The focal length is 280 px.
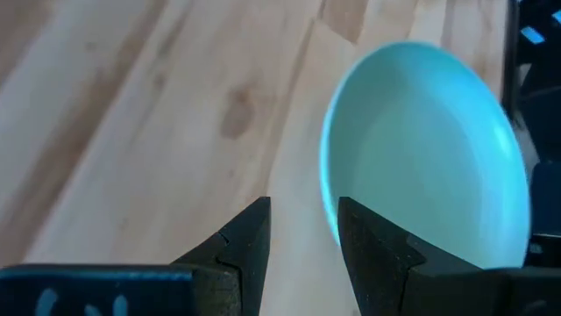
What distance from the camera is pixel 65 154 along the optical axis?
140 millimetres

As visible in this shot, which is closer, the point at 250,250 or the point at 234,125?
the point at 250,250

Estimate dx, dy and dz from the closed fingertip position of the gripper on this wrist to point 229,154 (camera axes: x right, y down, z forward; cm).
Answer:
(-4.3, -2.3, 6.4)

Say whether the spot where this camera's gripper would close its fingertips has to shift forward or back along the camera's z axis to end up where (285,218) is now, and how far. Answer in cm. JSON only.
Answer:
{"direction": "forward", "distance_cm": 7.2}

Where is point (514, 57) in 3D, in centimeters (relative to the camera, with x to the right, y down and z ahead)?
(27.3, -12.1, 33.1)

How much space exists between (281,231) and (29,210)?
0.422 feet

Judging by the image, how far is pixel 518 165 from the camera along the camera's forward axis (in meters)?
0.233

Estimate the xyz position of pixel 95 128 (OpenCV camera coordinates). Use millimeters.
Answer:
(-97, -16, 147)

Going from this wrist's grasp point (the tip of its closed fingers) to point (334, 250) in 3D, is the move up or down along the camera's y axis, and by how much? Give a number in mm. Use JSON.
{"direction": "down", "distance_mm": 42}

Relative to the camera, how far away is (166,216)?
154 mm

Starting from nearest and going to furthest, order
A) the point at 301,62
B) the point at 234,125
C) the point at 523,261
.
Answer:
the point at 234,125, the point at 301,62, the point at 523,261

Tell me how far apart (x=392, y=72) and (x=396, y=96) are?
0.068 feet

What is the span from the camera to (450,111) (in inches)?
9.76

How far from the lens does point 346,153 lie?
7.81 inches

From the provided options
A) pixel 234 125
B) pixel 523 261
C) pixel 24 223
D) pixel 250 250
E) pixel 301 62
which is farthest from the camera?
pixel 523 261

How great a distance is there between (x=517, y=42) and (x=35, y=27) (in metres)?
0.462

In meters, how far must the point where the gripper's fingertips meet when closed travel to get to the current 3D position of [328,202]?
0.051

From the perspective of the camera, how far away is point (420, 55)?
221 mm

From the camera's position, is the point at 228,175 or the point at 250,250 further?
the point at 228,175

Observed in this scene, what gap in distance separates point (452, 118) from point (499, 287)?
24.8 centimetres

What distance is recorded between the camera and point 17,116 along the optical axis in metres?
0.135

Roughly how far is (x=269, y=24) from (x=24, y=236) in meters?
0.186

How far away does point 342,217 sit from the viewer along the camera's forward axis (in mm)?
99

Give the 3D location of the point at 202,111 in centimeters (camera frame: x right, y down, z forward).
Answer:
(-4.9, -2.9, 17.1)

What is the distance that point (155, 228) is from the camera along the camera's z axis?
0.150 meters

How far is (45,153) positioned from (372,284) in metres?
0.156

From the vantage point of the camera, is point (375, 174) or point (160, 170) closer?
point (160, 170)
